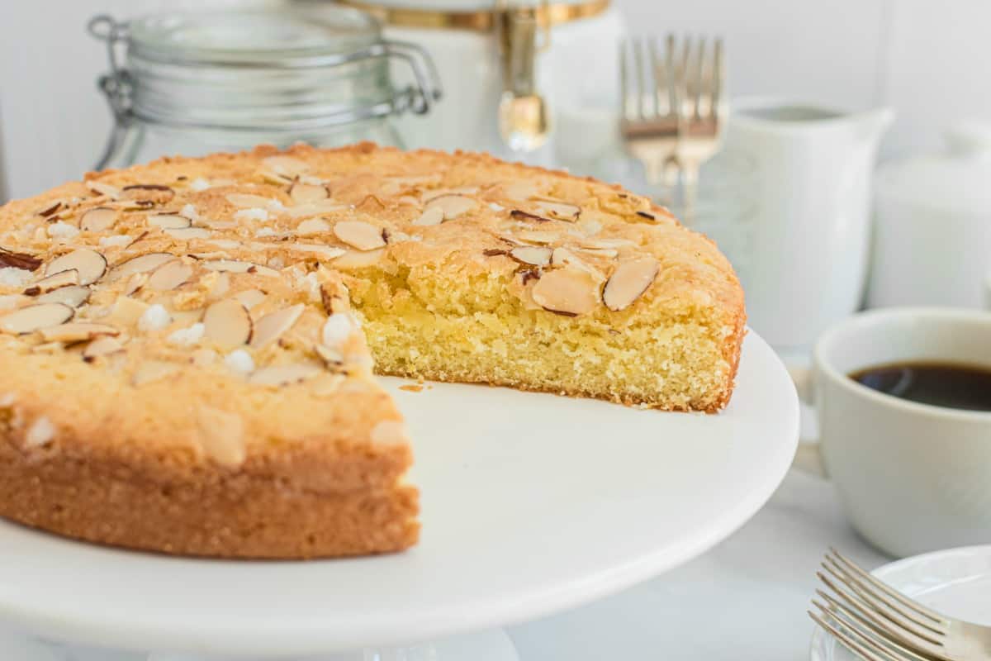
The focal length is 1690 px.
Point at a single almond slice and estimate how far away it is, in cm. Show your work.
Location: (76, 331)
Endpoints: (41, 334), (119, 330)
Span in the image = √((119 − 41)² + (334 − 330)²) = 78 px
Real span ≈ 2.1 cm
Depth = focal length × real span / span in the image = 1690 × 2.1 / 78 = 45.5 cm
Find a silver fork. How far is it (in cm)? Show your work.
Location: (651, 106)
Endpoints: (641, 39), (659, 185)
Span in the image = √((659 − 641)² + (185 − 39)²) = 147 px
Real span ≈ 6.0 cm
Depth = focal length × real span / span in the image = 1690 × 6.0 / 147 = 69.0 cm
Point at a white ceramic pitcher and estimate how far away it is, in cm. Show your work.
Location: (799, 212)
Endpoints: (796, 347), (802, 103)
Span in the image = √((802 − 796)² + (347 − 103)²) = 244 px
Real span ≈ 10.1 cm
Depth = focal length × real span / span in the image = 1690 × 10.1 / 244 = 70.0 cm
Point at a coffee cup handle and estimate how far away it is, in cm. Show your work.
Location: (807, 444)
Endpoints: (801, 367), (813, 475)
Span in the image = √((813 − 801)² + (475 − 367)²) = 109 px
Real span ≈ 3.7 cm
Depth = focal length × real span / span in the image = 1690 × 3.7 / 109 = 57.4 cm
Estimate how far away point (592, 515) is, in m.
0.435
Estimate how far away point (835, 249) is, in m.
0.705
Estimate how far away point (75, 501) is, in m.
0.425
